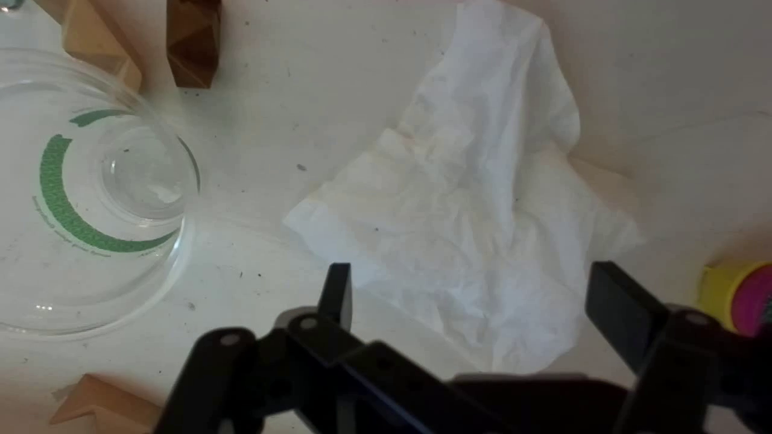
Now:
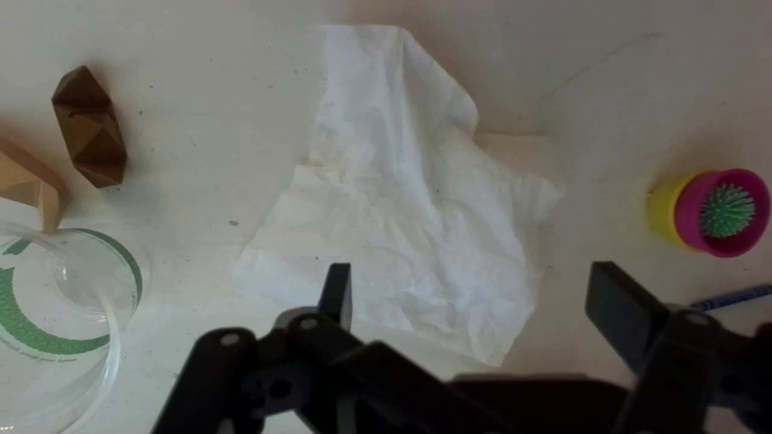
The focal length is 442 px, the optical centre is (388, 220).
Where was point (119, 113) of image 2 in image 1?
[226, 16]
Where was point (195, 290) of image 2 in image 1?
[240, 224]
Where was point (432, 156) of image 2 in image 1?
[525, 162]
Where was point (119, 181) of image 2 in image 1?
[207, 85]
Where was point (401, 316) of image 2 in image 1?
[434, 315]
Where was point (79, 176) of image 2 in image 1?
[166, 67]
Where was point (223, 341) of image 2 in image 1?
on the gripper
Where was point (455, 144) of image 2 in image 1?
[550, 157]
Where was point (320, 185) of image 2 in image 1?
[403, 157]
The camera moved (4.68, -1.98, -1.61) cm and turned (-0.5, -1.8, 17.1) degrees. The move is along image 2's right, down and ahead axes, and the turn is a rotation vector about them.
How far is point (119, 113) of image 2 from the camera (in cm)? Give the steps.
Same point in image 1: (226, 16)
Lens distortion: small
Without the rotation = (226, 16) rotated by (0.5, 1.8, -17.1) degrees = (188, 68)
Shift in x = 188 - 119 = 69 px
Pixels from centre = 188 - 388 = -200 px
Depth = (focal length * move right - pixels from centre * move ahead) / shift = (442 * 4.68 - (-200) * (-1.61)) / 69 = (2068.56 - 322) / 69 = 1746.56 / 69 = 25.3 cm
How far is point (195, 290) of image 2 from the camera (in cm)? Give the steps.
Same point in image 1: (240, 224)
Lens distortion: small
Without the rotation = (240, 224) rotated by (0.5, 1.8, -17.1) degrees = (262, 261)
Shift in x = 262 - 195 = 67 px
Pixels from centre = 262 - 388 = -126 px
Depth = (focal length * move right - pixels from centre * move ahead) / shift = (442 * 4.68 - (-126) * (-1.61)) / 67 = (2068.56 - 202.86) / 67 = 1865.7 / 67 = 27.8 cm
